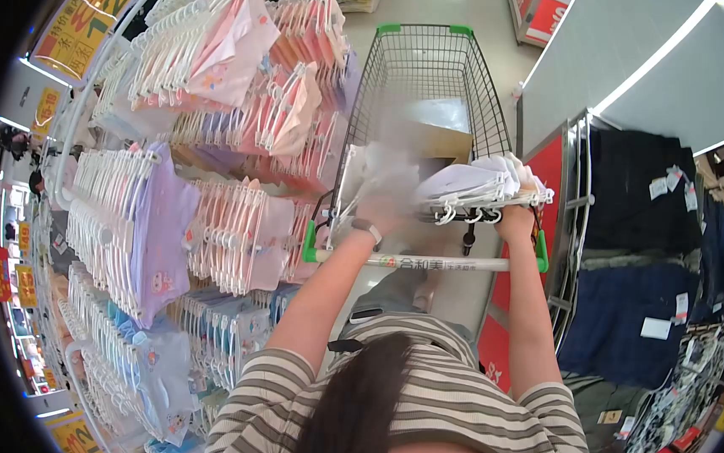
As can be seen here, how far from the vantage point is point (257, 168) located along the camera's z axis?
1.029 meters

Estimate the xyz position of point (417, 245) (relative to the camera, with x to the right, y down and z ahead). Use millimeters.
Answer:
(373, 128, 1729)

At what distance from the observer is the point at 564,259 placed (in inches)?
23.24

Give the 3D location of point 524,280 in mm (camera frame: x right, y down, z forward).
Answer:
(294, 101, 402)

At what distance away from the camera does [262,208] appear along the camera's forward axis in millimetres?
631

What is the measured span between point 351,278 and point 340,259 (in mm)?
40

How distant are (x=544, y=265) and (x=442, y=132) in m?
0.736

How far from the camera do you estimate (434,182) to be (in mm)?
675

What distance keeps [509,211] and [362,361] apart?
0.444 metres

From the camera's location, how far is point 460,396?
0.217m

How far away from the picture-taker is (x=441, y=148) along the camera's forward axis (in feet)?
3.269

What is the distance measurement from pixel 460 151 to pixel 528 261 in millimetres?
683

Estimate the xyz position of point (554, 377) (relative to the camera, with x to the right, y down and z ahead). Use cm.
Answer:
(27.0, 22.4, 25.1)

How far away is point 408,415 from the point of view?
0.619ft

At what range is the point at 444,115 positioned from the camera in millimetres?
989

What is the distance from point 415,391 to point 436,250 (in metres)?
1.532

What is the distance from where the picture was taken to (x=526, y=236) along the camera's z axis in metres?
0.449
